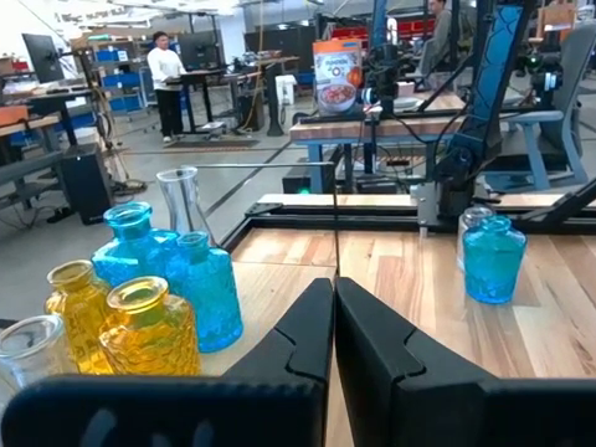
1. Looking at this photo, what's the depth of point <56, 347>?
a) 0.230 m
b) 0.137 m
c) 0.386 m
a
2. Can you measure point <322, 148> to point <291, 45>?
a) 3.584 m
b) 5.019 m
a
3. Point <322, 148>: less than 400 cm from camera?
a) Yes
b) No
a
